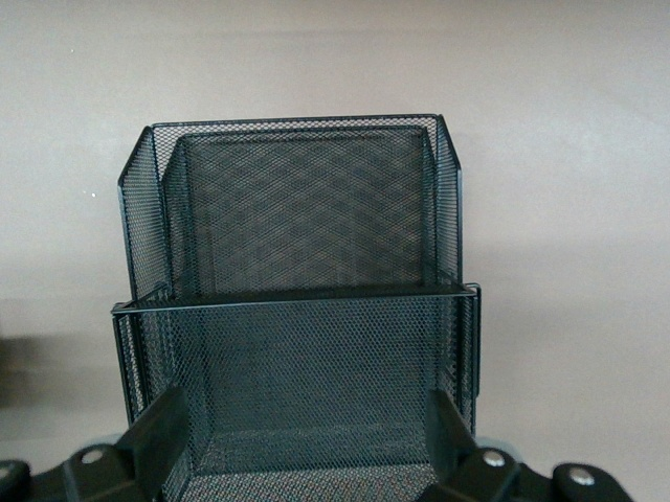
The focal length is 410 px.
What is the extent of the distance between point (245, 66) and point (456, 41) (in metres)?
0.209

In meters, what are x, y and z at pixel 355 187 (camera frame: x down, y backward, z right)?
(-0.066, -0.410, 0.018)

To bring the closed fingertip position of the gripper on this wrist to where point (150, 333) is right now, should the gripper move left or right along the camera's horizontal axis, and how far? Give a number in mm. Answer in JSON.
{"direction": "left", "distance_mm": 134}

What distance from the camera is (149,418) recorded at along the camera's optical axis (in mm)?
124

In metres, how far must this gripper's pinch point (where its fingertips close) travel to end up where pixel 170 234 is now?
0.250

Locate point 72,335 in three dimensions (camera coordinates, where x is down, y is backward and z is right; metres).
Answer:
(0.088, -0.427, -0.282)

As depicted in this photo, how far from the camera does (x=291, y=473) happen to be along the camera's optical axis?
1.269 feet

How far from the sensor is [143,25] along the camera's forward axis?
385 millimetres

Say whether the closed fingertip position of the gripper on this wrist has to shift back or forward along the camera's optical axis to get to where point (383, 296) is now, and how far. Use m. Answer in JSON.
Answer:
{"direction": "forward", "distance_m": 0.121}

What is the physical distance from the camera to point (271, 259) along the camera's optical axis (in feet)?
1.375

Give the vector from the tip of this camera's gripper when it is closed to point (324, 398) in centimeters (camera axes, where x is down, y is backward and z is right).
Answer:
(9.9, -27.3, -0.4)

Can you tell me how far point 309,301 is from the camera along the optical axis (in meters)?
0.282

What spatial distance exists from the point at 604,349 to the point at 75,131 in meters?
0.603

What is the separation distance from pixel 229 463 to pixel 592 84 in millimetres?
528

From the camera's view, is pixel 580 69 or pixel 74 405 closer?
pixel 580 69

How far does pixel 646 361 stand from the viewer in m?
0.449

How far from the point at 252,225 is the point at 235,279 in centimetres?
6.0

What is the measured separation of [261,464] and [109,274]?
0.249 meters

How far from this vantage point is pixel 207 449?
0.419 meters

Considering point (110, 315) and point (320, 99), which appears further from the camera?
point (110, 315)

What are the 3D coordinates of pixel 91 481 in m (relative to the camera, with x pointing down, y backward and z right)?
(0.055, -0.096, -0.059)

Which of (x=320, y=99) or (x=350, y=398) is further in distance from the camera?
(x=350, y=398)

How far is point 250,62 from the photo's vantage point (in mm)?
392

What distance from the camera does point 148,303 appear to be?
0.927ft

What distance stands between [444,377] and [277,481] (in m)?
0.183
